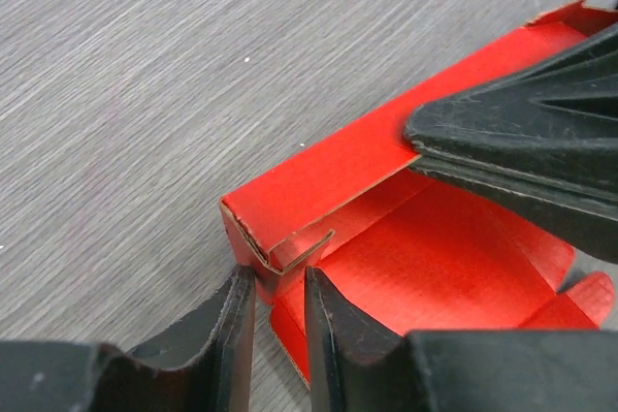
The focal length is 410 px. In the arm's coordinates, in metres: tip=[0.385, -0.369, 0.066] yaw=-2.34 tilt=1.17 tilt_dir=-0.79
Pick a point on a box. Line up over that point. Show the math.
Box: pixel (443, 256)
Where the gripper would land: (279, 276)
Gap right in the image ≈ 0.081 m
Gap up in the image ≈ 0.017 m
Image right, in the arm's axes = (cos(yaw), sin(yaw)) = (cos(-2.34), sin(-2.34)) = (-0.696, -0.718)
Image up, in the arm's axes = (-sin(yaw), cos(yaw)) = (0.718, -0.696)
Move = gap right × image right + gap up × image up = 0.081 × (-0.696, -0.718) + 0.017 × (0.718, -0.696) = (-0.044, -0.070) m
Target = tip + move = (0.385, -0.369) + (-0.044, -0.070) = (0.341, -0.439) m
Length of the move = √((-0.044)² + (-0.070)²) = 0.083 m
Lined up before moving (within 0.02 m)? 0.083 ≥ 0.02, so no
